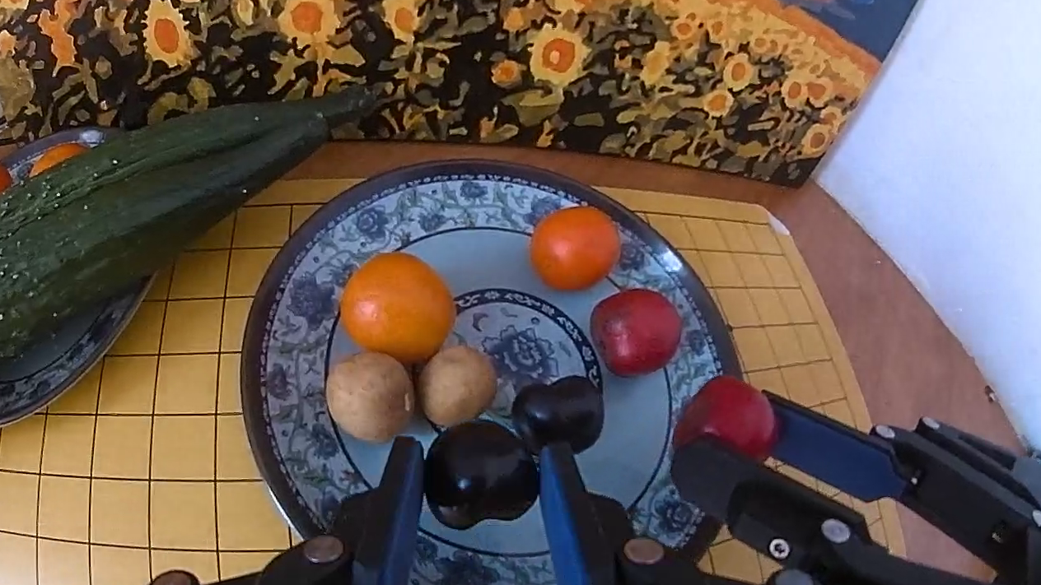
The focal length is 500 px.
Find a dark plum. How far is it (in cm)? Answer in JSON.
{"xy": [564, 413], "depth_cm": 14.7}
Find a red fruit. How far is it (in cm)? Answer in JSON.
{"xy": [636, 332], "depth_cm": 16.1}
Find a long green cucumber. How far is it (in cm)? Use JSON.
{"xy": [86, 232], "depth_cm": 11.7}
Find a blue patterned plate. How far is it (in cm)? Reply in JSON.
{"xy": [301, 355], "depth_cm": 15.5}
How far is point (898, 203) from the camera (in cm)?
27.4
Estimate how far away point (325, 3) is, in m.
0.166
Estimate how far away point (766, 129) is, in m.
0.254
